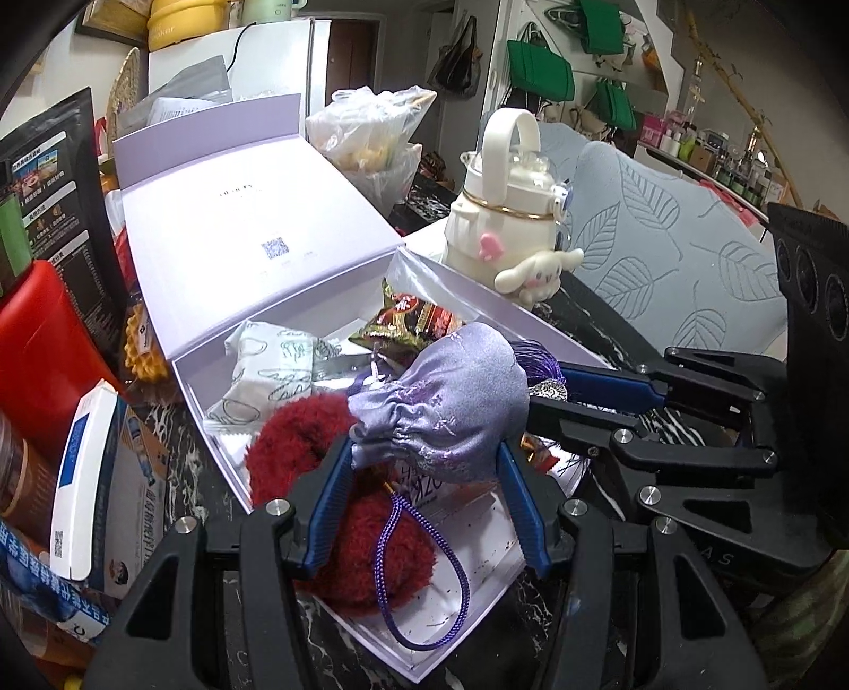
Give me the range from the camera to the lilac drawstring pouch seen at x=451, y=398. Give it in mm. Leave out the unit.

104

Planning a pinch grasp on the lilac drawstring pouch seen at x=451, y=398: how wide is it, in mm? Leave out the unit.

56

